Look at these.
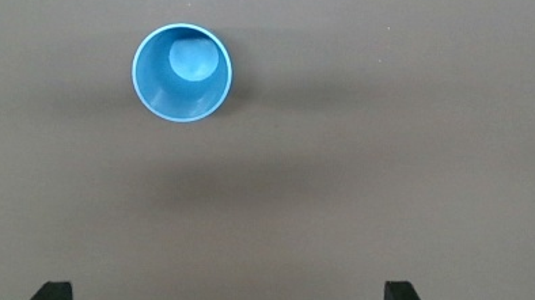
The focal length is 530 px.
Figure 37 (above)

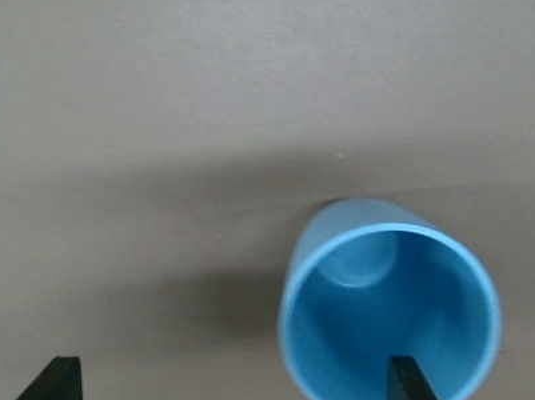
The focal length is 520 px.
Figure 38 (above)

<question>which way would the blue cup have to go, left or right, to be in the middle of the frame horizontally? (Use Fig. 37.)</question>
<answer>right</answer>
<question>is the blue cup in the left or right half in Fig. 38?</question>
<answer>right</answer>
